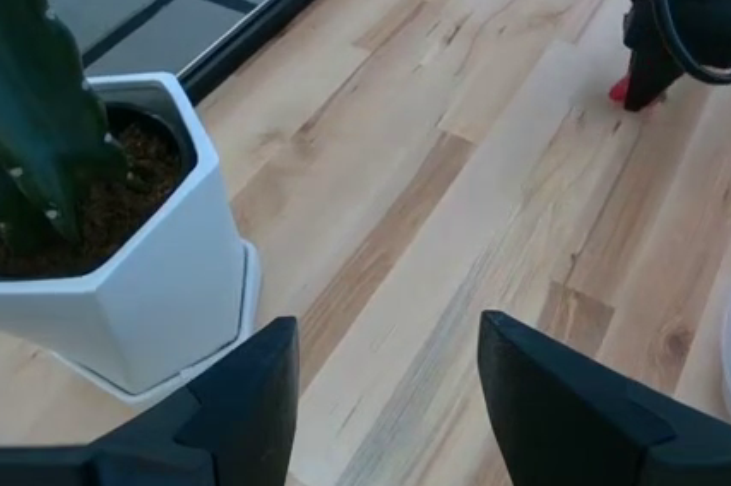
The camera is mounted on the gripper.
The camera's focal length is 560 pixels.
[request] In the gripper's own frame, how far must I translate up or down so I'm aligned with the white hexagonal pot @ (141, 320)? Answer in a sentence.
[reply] Shift 62 mm down.
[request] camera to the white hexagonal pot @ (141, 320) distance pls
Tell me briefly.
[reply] Close to 246 mm.
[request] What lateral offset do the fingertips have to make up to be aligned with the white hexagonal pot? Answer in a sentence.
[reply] I'd say 96 mm to the left.
